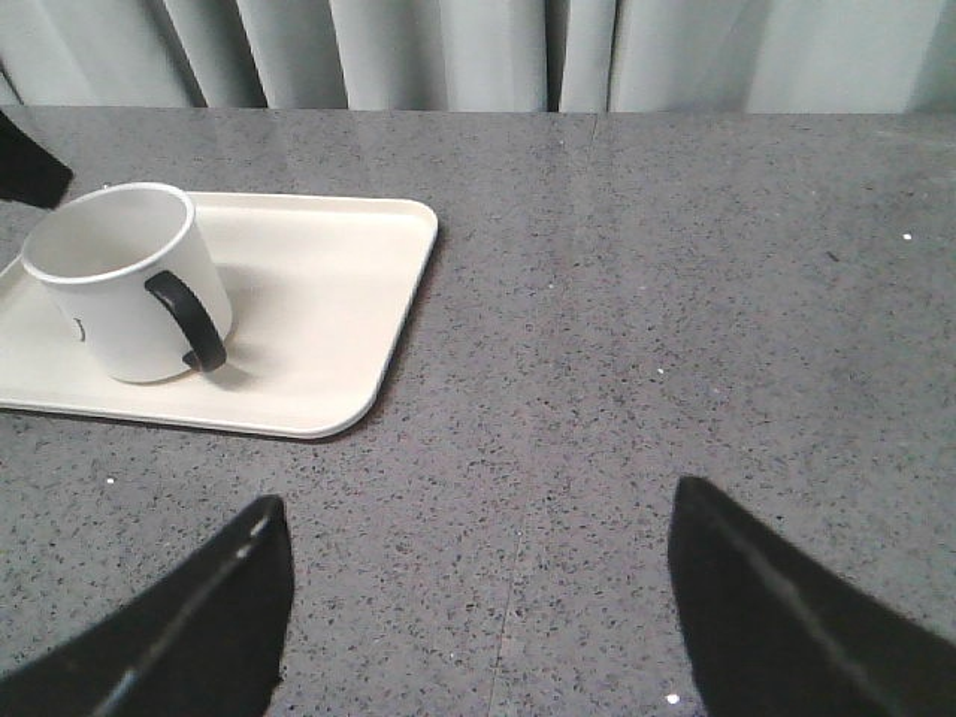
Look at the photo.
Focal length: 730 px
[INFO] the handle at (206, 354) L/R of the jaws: Left
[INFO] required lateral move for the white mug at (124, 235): Left
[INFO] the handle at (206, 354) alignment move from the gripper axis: 151 millimetres to the left, 78 millimetres down
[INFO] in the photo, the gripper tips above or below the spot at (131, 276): Below
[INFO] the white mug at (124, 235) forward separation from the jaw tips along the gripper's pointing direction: 349 millimetres
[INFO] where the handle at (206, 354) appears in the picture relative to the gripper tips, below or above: Above
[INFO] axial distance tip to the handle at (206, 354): 276 millimetres
